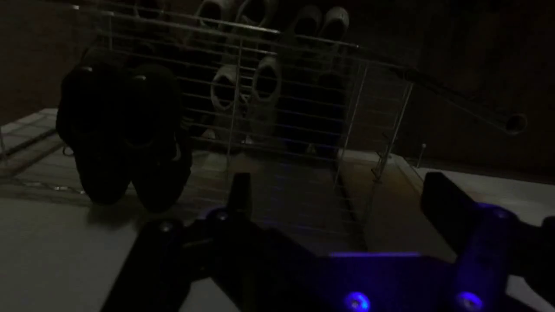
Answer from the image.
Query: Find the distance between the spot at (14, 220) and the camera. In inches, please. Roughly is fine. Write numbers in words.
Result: Twenty-six inches
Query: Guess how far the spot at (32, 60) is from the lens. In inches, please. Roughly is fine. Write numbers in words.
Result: Forty-four inches
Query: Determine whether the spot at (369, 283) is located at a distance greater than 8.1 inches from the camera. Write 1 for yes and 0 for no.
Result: 0
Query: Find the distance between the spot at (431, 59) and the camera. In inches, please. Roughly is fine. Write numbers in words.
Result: Forty-seven inches
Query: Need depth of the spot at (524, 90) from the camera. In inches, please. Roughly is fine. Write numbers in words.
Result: Forty-nine inches
